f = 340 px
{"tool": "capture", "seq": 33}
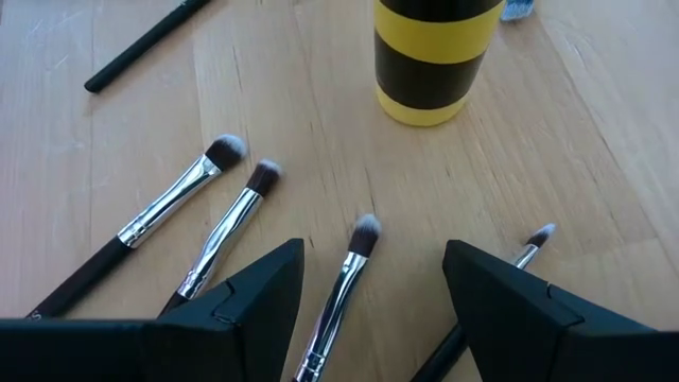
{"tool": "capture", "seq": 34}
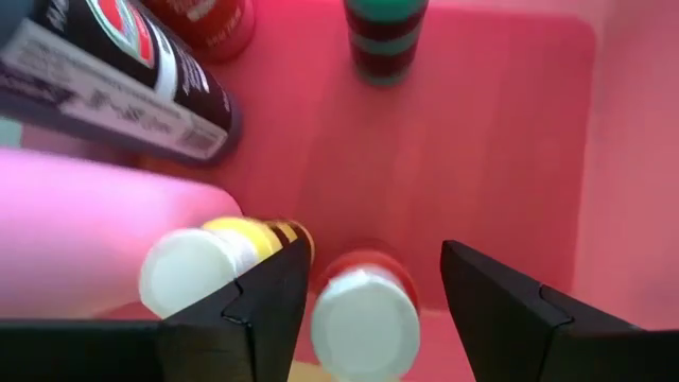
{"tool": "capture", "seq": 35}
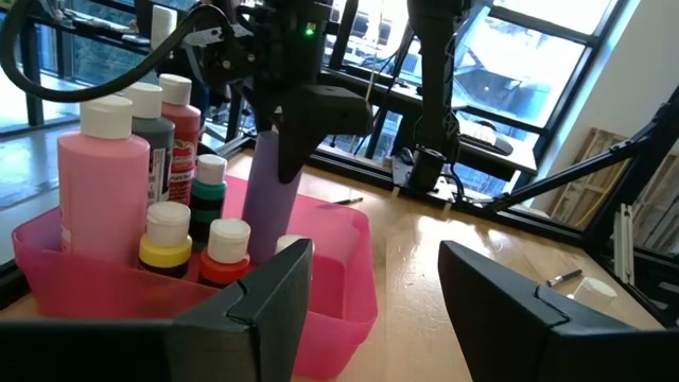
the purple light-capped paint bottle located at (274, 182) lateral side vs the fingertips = left
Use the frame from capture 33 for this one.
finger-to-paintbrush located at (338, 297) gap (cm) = 2
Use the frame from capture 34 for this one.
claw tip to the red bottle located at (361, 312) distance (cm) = 3
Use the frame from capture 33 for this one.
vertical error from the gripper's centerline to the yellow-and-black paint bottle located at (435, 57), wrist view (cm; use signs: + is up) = +6
